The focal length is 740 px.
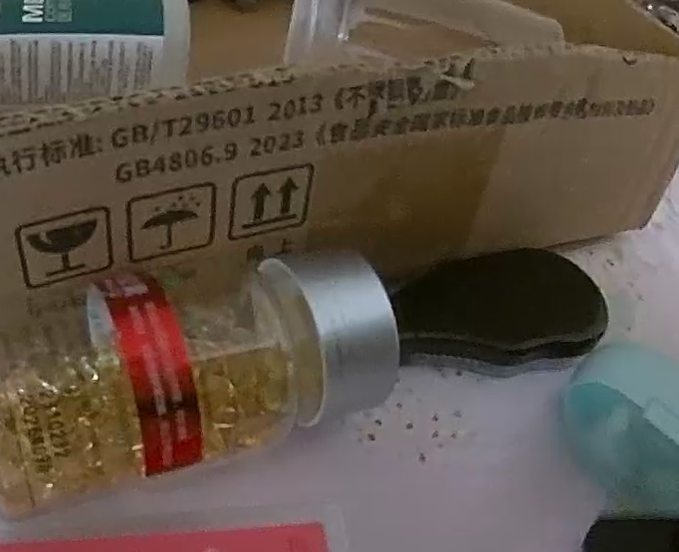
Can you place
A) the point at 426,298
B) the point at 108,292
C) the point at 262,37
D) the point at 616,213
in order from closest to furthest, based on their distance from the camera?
1. the point at 108,292
2. the point at 426,298
3. the point at 616,213
4. the point at 262,37

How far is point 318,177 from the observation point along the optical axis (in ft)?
0.560

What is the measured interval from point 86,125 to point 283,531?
9.1 cm

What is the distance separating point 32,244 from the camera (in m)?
0.144

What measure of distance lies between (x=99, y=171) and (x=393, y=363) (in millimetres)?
74

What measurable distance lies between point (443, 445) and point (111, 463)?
0.089 meters

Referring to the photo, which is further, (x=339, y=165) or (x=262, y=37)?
(x=262, y=37)

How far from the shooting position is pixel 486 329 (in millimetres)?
202

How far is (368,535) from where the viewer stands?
0.537 feet

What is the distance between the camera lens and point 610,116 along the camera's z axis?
206 mm

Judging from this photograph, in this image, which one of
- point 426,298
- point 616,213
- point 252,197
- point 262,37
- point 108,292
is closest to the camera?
point 108,292

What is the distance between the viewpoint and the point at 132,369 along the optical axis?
13.2cm

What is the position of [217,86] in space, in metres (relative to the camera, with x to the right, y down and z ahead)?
(-0.022, -0.037, 0.141)

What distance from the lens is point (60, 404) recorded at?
12.6 centimetres

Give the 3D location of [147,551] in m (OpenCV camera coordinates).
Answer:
(-0.038, 0.055, 0.139)

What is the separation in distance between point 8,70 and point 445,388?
0.500 ft

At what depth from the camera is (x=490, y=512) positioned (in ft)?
0.575

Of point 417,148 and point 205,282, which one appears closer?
point 205,282

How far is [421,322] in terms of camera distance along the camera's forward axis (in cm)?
19.7

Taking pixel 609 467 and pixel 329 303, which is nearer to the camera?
pixel 329 303

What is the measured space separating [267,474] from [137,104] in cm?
8.9

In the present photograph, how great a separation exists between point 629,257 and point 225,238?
16.3cm

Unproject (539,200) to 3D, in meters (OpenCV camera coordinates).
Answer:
(0.061, -0.024, 0.219)
